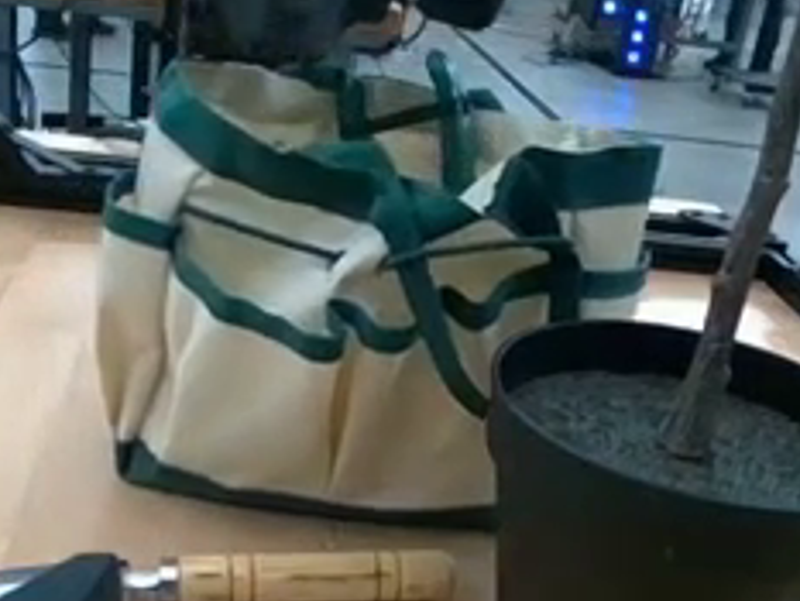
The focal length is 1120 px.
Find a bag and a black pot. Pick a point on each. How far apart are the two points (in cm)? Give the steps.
Bag: at (362, 224), depth ≈ 35.7 cm
Black pot: at (654, 575), depth ≈ 28.6 cm
Difference across the image ≈ 12.7 cm
Depth difference = 35.7 - 28.6 = 7.1 cm
Straight-line distance = √(difference across the image² + depth difference²) = √(12.7² + 7.1²) = 14.5 cm
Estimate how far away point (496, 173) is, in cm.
35.8
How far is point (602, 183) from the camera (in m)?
0.36
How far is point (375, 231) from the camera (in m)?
0.35
